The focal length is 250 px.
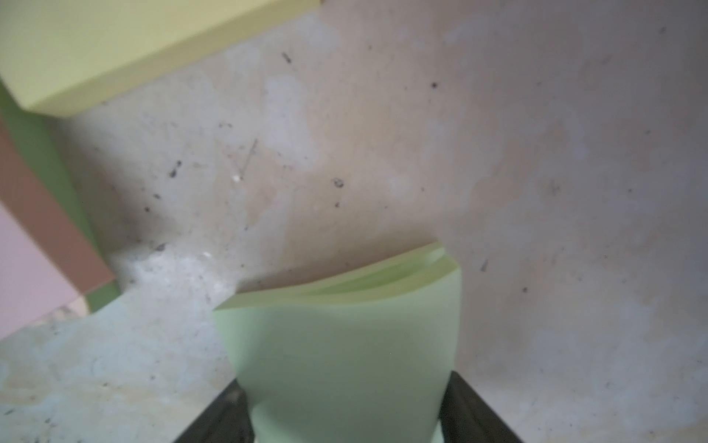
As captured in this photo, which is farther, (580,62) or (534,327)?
(534,327)

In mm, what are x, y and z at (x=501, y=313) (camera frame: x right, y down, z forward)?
(58, 29, 94)

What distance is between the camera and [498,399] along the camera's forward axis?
104 mm

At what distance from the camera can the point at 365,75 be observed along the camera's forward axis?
0.230ft

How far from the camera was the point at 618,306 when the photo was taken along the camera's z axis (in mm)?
98

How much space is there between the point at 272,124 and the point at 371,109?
29 mm

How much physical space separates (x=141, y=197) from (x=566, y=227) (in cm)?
13.8

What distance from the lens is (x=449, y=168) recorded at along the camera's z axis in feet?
0.259

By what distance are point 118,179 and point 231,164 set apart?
32 millimetres

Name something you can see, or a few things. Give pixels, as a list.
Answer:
- light green sticky notes (345,346)

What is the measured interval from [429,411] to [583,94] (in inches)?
4.14

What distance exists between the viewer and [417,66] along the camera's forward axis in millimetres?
71

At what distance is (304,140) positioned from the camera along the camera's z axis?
0.239 ft

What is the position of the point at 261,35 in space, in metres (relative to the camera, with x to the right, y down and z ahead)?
(-0.023, -0.048, 0.065)

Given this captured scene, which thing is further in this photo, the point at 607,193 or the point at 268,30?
the point at 607,193

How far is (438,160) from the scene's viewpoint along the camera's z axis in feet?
0.256

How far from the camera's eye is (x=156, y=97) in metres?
0.067
